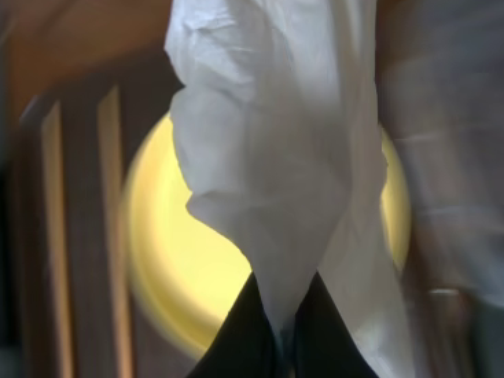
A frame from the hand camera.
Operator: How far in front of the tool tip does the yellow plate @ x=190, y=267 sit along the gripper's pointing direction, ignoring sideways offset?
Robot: About 6.7in.
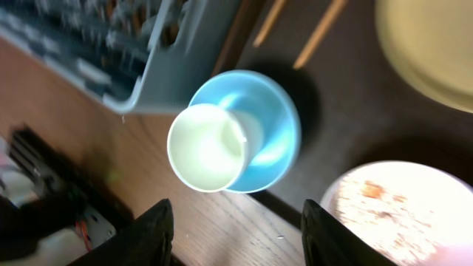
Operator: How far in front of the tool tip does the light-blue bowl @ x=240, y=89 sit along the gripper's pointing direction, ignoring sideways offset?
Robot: About 7.2in.
